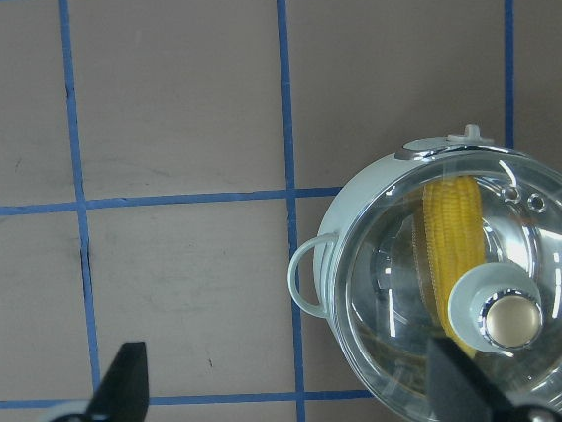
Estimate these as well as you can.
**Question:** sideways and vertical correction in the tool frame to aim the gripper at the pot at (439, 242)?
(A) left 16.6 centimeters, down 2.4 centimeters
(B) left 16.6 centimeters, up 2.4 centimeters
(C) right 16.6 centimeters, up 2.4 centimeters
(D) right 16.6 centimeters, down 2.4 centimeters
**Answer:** D

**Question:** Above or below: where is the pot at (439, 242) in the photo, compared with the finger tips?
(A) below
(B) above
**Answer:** B

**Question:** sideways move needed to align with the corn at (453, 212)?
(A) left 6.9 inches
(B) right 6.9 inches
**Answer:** B

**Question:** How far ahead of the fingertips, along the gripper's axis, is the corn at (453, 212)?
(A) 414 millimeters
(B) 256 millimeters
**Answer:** B

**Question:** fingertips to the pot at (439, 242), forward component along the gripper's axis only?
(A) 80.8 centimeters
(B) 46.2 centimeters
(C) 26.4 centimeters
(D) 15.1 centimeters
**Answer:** C

